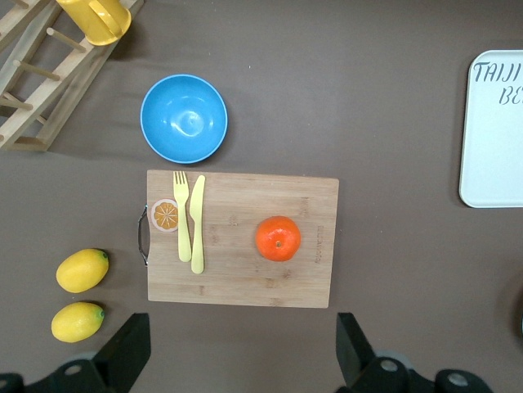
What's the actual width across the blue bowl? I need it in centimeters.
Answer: The estimated width of the blue bowl is 13.5 centimetres.
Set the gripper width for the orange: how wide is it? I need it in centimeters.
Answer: Side to side, the width of the orange is about 7.3 centimetres.
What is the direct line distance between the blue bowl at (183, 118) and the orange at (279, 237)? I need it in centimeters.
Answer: The Euclidean distance from the blue bowl to the orange measures 25.1 centimetres.
